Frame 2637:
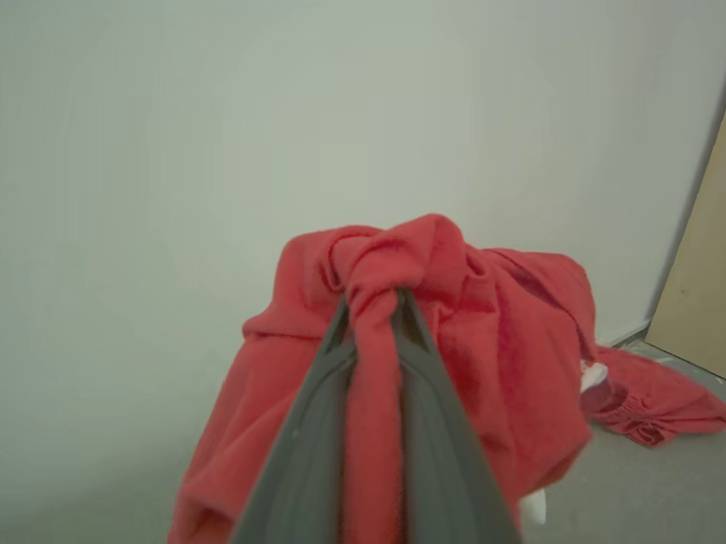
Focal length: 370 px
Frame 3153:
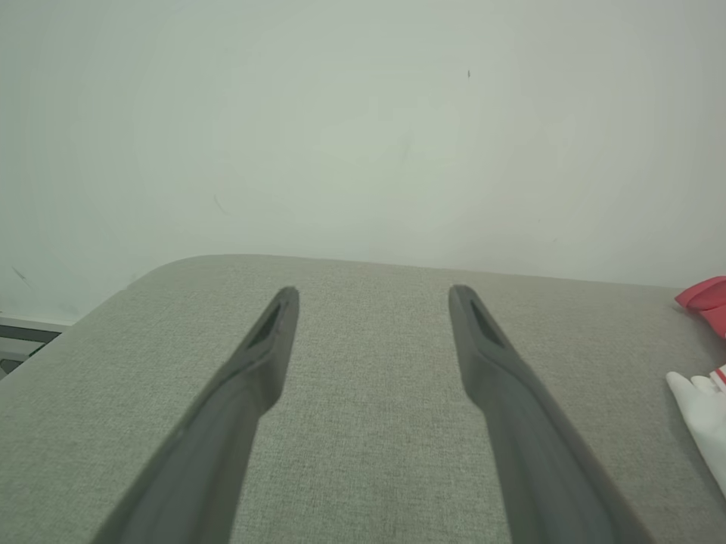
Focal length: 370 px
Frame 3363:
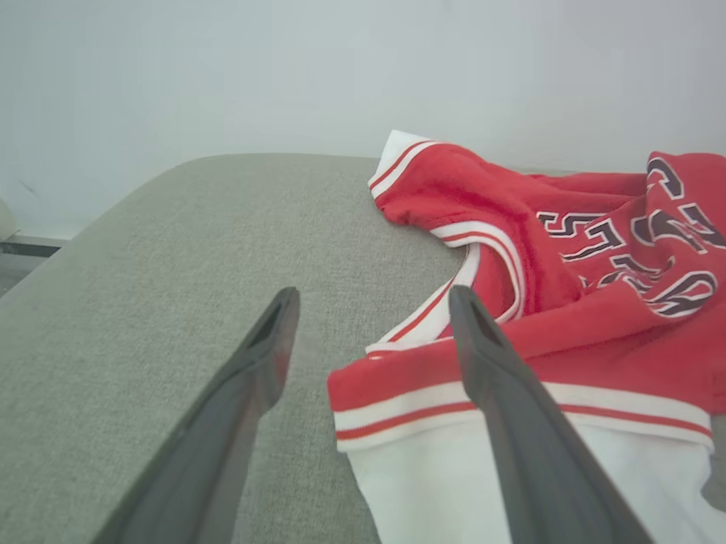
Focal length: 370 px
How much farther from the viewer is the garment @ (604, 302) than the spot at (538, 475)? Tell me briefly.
By about 11.0 centimetres.
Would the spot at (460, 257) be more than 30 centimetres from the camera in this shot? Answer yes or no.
No.
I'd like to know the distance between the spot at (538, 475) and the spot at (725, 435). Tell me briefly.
Best guess: 17.1 centimetres.
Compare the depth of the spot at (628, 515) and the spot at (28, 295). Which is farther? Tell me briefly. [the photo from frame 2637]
That's the spot at (28, 295).
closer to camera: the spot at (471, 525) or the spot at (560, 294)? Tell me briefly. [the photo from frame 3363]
The spot at (471, 525) is nearer.
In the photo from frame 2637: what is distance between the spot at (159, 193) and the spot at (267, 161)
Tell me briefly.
Approximately 11.3 centimetres.
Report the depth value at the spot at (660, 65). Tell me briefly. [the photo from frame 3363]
It's roughly 46.4 centimetres from the lens.
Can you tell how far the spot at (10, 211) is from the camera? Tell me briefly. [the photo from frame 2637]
Roughly 31.2 centimetres.
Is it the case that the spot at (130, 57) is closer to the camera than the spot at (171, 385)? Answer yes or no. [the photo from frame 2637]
Yes.
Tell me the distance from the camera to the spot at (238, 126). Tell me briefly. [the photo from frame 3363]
Depth: 58.9 centimetres.
